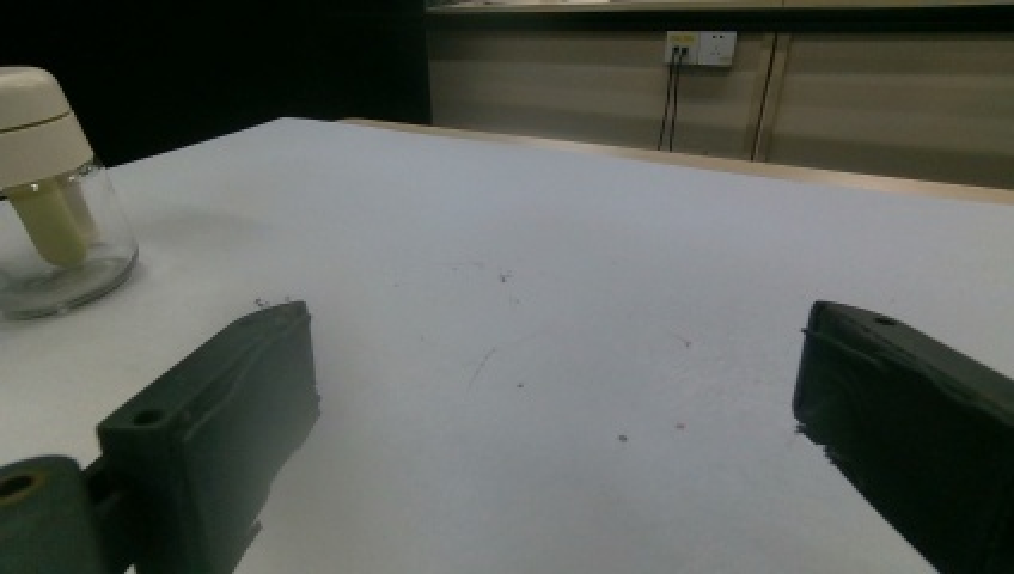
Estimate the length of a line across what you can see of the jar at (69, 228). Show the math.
Actual size ≈ 10.6 cm
Edges: (69, 108), (69, 307)
Size in pixels = 307 − 108 = 199 px
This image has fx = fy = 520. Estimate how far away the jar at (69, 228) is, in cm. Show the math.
Depth = focal length × actual size / size in pixels = 520 × 10.6 / 199 = 27.7 cm
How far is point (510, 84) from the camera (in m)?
1.619
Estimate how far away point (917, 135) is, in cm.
125.6
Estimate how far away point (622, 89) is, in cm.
148.3
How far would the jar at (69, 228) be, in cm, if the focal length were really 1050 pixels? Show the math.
Depth = focal length × actual size / size in pixels = 1050 × 10.6 / 199 = 55.9 cm
